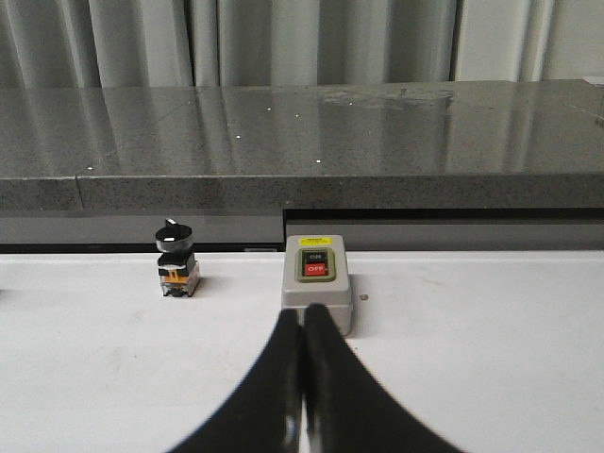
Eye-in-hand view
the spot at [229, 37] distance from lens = 104.1 centimeters.
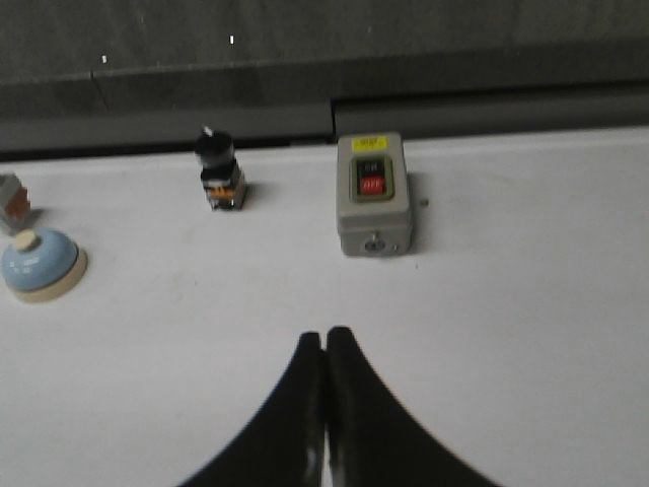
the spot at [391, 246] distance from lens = 40.1 centimeters.
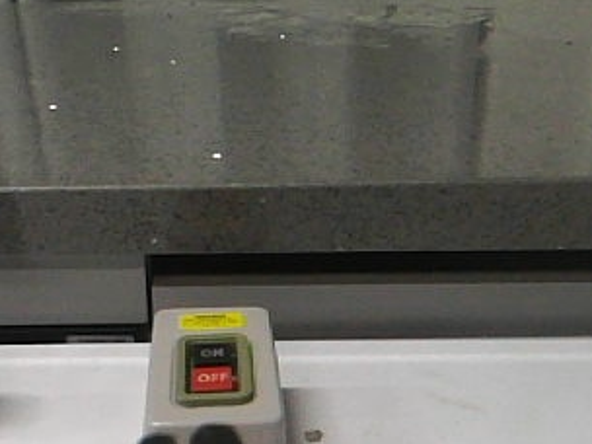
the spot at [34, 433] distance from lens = 45.2 centimeters.
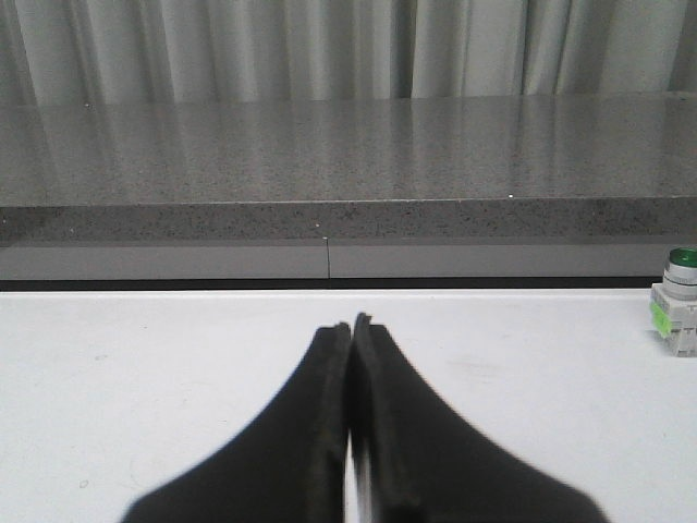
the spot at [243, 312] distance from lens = 51.1 centimeters.
